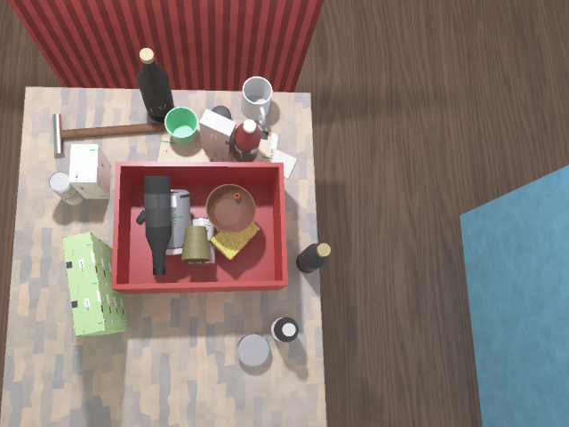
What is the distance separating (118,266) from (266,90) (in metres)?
0.614

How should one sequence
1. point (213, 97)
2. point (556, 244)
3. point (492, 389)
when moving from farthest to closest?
point (492, 389) → point (556, 244) → point (213, 97)

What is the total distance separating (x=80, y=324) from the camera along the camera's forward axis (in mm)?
1025

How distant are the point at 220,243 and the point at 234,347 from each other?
275mm

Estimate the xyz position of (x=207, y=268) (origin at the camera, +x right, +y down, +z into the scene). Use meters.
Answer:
(-0.203, 0.143, 1.361)

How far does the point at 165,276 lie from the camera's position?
134.3cm

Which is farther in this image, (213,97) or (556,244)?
(556,244)

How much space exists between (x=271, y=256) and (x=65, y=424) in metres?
0.646

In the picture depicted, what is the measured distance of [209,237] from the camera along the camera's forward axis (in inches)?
51.93

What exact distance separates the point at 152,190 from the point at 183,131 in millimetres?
311

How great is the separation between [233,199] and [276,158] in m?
0.215

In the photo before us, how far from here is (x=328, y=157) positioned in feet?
7.418

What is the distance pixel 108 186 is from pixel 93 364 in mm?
449

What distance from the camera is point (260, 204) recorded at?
141.6 cm

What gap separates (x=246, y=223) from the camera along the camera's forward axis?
1.278 meters

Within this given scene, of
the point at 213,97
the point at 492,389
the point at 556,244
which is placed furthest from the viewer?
the point at 492,389

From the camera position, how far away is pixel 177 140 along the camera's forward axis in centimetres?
137.7

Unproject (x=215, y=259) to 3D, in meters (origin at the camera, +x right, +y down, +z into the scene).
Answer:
(-0.183, 0.121, 1.369)

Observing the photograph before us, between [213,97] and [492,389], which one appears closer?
[213,97]

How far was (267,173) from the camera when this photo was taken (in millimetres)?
1325

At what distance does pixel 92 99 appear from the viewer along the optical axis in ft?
4.667

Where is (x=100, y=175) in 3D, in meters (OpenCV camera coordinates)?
(-0.449, -0.092, 1.254)
